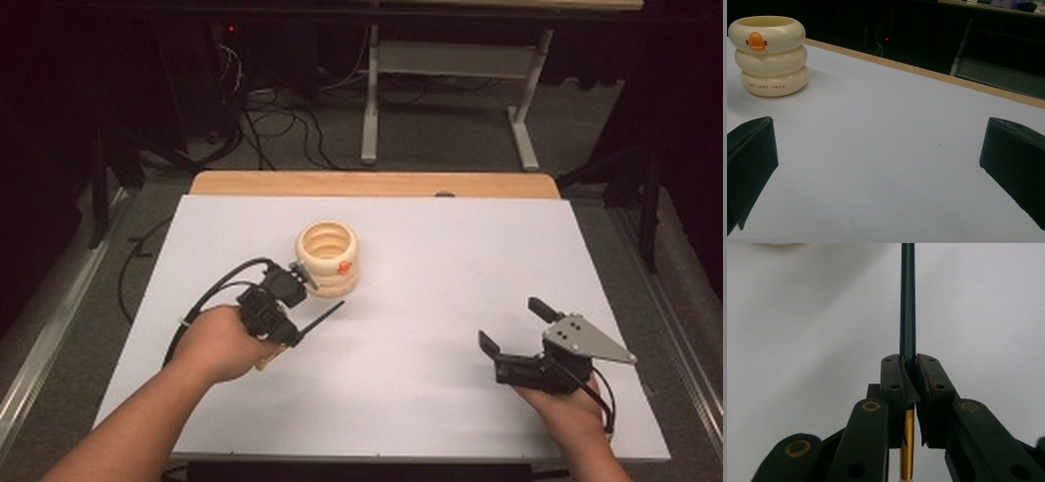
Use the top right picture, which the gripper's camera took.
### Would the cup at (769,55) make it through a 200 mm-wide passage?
yes

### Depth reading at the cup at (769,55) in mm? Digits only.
285

